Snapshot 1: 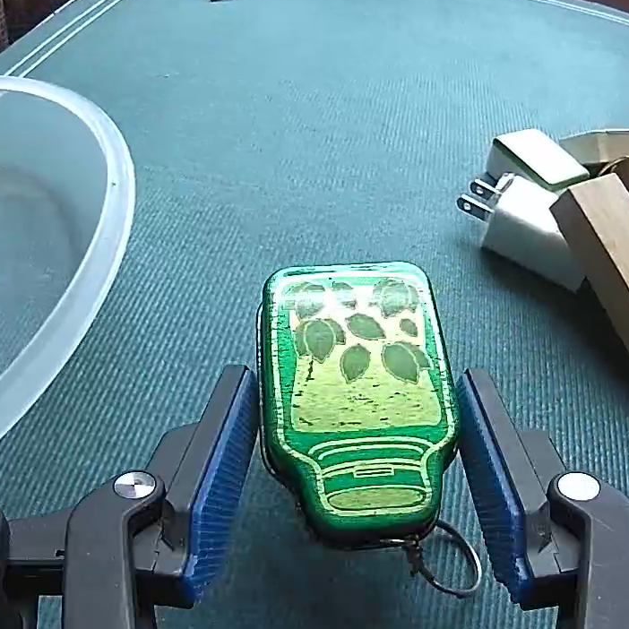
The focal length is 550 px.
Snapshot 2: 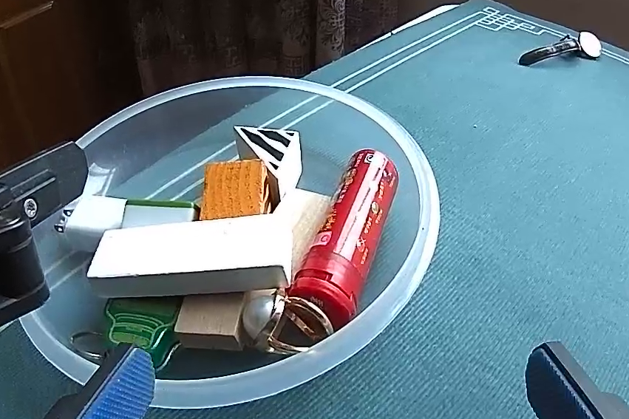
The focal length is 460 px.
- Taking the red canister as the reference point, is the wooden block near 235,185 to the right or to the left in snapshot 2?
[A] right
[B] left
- B
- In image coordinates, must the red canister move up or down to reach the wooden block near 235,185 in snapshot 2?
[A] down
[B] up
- B
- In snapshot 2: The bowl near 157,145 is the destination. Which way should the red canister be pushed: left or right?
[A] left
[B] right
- A
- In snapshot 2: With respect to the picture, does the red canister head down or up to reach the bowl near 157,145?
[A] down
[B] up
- B
